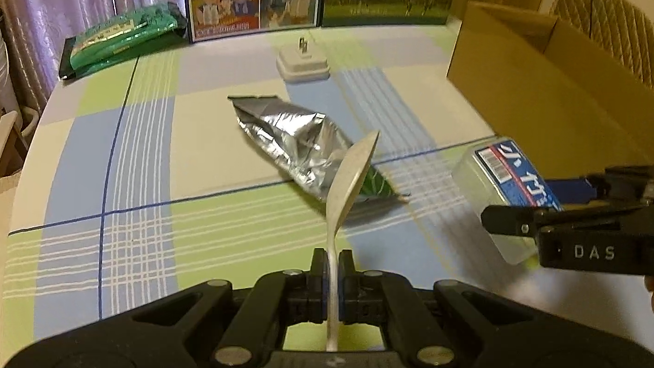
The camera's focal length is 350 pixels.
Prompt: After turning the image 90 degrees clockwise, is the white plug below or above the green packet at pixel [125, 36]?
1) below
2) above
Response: 1

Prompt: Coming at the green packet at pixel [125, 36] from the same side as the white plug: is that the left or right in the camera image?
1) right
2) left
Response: 1

